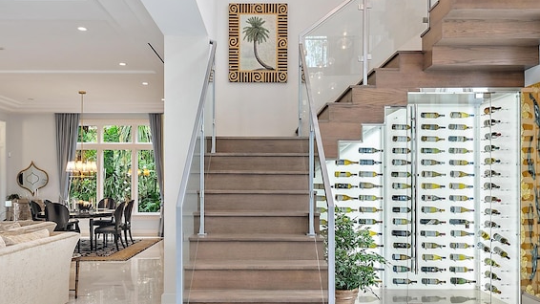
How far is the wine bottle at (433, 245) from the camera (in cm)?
560.5
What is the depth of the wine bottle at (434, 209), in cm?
560.2
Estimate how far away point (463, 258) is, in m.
5.586
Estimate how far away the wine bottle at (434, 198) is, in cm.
560.2
